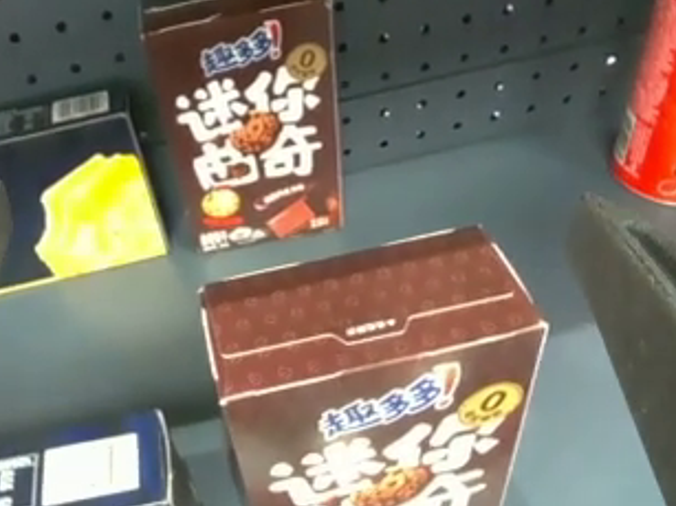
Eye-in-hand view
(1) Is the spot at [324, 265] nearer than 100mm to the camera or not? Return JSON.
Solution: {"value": false}
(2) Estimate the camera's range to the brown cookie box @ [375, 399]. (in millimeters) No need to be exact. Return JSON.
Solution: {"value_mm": 203}
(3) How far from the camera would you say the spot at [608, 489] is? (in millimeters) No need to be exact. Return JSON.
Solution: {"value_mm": 331}
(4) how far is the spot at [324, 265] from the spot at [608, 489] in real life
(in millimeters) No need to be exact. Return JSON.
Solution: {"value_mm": 193}
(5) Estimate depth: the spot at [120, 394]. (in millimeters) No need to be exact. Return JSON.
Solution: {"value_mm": 367}
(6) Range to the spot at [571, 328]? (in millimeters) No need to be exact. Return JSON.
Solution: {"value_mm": 392}
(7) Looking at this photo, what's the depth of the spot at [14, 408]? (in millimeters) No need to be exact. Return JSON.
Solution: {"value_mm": 362}
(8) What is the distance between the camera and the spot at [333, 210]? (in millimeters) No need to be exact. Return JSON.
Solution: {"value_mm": 435}
